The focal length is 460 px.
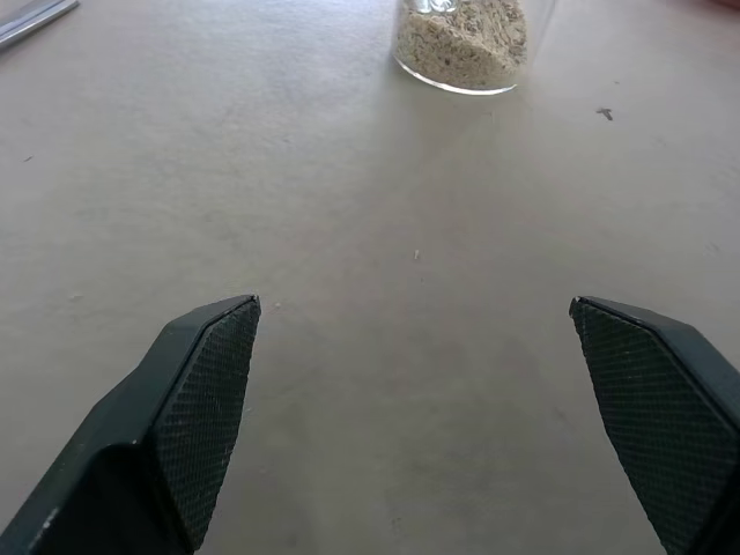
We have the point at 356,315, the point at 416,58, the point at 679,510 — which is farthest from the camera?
the point at 416,58

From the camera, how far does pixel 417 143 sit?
17.8 centimetres

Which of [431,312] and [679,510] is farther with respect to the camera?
[431,312]

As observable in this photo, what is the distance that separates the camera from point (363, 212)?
5.93 inches

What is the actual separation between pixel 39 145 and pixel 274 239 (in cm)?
8.9

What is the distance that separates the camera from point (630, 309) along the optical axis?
87 millimetres

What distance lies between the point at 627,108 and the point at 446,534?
203mm

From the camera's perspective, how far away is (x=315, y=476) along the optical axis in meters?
0.096

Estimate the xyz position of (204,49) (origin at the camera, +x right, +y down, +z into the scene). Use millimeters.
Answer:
(-72, -97, 198)

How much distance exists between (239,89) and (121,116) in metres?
0.045

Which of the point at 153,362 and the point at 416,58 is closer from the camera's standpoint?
the point at 153,362

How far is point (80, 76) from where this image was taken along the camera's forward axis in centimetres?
18.0

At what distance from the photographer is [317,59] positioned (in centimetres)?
20.7

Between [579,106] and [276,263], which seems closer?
[276,263]

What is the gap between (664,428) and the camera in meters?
0.070

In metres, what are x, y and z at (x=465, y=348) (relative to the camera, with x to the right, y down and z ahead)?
(0.025, 0.020, 0.120)

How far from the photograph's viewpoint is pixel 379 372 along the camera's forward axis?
11.4 centimetres

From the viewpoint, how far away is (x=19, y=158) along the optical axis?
0.482 ft

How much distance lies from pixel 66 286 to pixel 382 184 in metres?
0.099

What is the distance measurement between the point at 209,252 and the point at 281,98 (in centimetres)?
8.3

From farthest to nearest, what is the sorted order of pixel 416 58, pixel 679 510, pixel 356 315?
pixel 416 58 > pixel 356 315 > pixel 679 510

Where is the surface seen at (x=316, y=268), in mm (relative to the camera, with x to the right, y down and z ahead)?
(-16, -2, 134)

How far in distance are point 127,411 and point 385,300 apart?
80 mm
